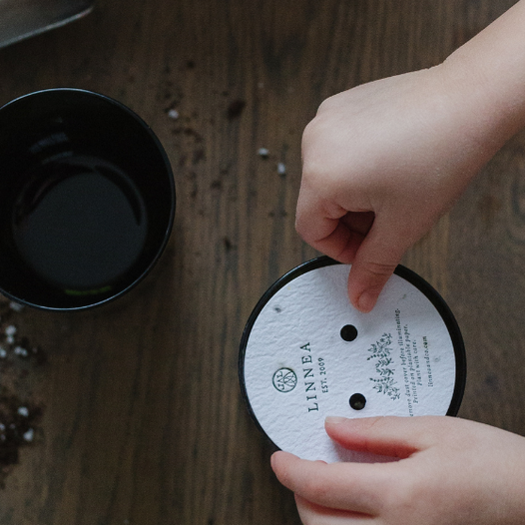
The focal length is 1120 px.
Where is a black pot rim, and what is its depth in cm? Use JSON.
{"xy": [52, 93], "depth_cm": 45.3}
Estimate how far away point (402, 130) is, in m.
0.416
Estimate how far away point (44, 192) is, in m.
0.489
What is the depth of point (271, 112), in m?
0.495
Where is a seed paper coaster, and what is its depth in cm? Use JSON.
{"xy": [346, 357], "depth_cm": 44.3}
